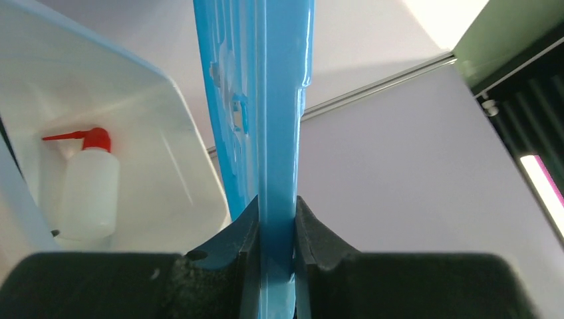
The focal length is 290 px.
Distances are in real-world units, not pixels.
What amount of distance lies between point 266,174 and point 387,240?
89.3cm

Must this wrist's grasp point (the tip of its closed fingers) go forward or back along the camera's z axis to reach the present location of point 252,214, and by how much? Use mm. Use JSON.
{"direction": "back", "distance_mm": 41}

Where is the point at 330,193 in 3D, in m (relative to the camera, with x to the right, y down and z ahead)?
(0.154, 0.101, 0.931)

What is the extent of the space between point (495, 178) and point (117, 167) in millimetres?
1057

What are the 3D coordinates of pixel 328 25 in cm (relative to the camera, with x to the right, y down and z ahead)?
(10.0, -30.1, 62.4)

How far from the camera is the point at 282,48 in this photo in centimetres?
8.4

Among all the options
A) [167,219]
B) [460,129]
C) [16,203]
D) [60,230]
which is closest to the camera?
[16,203]

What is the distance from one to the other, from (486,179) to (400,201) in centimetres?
29.0

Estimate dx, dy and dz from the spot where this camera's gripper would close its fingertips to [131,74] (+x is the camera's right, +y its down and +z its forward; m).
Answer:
(-0.185, -0.128, 0.199)

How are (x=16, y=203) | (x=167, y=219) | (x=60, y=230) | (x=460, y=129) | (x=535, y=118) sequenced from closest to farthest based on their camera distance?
(x=16, y=203), (x=60, y=230), (x=167, y=219), (x=460, y=129), (x=535, y=118)

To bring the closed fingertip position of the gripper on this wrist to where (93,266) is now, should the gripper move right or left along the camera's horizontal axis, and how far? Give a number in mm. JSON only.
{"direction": "left", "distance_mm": 20}

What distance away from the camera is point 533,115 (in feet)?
7.137

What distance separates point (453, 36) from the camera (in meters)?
0.873

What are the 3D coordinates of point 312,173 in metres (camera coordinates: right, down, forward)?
(0.095, 0.037, 0.948)

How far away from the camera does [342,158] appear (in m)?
0.954

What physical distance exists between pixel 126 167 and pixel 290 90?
16.32 inches

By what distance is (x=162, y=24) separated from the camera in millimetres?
392

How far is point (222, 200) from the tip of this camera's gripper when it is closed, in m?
0.306

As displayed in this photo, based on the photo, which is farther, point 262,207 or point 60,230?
point 60,230

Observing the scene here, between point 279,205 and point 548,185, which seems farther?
point 548,185

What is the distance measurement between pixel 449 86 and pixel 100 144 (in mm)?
1064

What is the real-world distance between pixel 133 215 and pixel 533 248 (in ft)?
3.626

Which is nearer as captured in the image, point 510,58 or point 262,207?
point 262,207

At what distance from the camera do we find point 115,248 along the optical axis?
41.6cm

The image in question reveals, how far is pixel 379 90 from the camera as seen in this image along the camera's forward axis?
0.993 metres

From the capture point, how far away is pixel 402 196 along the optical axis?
0.918m

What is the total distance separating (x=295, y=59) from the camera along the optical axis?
85 mm
